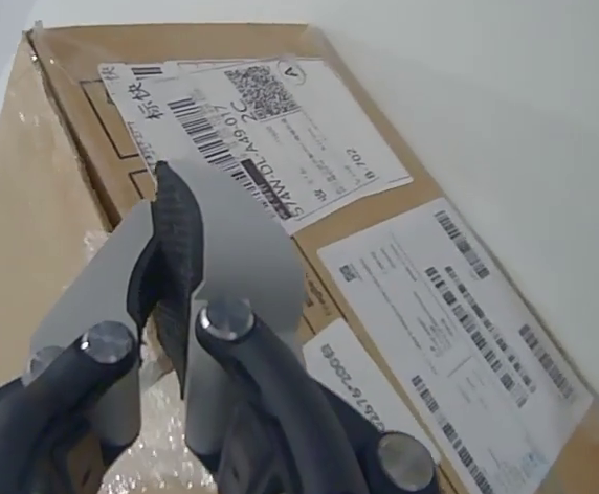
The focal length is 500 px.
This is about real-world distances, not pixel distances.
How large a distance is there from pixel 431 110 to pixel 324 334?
129 millimetres

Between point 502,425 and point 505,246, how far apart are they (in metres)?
0.08

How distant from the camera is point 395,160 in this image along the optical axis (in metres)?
0.24

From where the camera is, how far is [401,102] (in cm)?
24.8

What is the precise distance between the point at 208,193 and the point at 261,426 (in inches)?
1.90

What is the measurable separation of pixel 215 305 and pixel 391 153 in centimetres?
16.9

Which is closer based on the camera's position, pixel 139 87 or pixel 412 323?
pixel 139 87

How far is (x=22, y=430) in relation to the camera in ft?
0.21

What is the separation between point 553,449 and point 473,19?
0.558ft

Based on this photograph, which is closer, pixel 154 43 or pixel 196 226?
pixel 196 226

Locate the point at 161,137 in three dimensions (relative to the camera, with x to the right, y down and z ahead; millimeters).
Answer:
(-46, -36, 159)

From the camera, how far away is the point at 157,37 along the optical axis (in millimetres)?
178

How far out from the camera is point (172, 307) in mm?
109

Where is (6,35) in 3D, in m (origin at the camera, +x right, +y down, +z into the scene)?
(-1.241, -0.904, 1.838)

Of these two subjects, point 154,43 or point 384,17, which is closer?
point 154,43

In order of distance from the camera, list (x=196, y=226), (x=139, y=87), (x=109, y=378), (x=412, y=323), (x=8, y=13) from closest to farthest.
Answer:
(x=109, y=378)
(x=196, y=226)
(x=139, y=87)
(x=412, y=323)
(x=8, y=13)

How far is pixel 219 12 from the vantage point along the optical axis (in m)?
0.30

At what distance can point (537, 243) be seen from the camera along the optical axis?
23.0cm

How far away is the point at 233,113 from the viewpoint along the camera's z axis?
0.607 ft

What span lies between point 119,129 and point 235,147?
0.144ft

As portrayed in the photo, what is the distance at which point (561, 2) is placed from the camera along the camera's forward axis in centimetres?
19.7

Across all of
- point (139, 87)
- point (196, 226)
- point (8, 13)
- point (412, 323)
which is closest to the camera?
point (196, 226)

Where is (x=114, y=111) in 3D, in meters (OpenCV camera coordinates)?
(-0.061, -0.044, 0.152)
